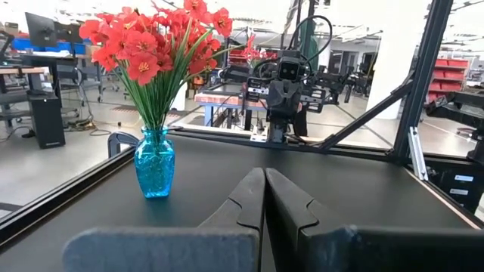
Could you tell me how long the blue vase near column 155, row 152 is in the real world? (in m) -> 0.125 m
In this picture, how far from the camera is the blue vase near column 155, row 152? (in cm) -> 42.8 cm
